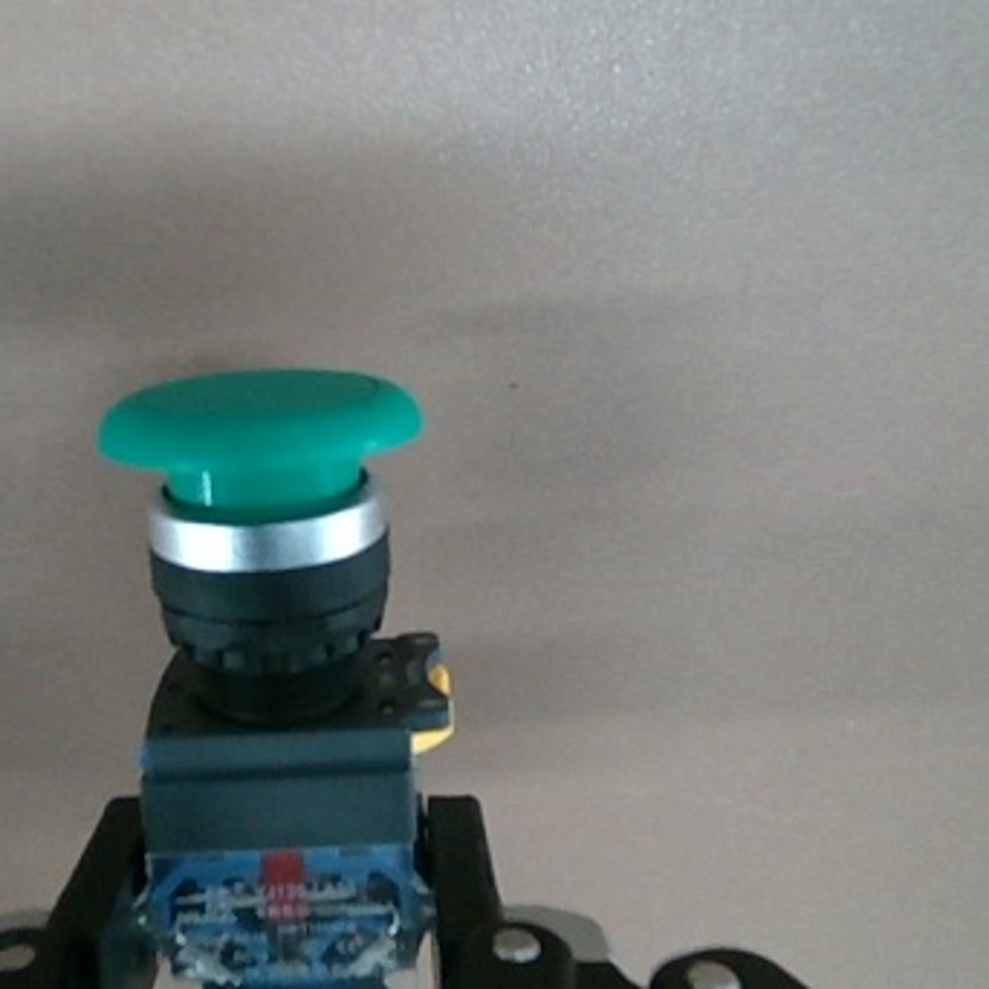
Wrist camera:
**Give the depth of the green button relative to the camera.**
About 131 millimetres.

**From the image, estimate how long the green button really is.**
About 37 millimetres.

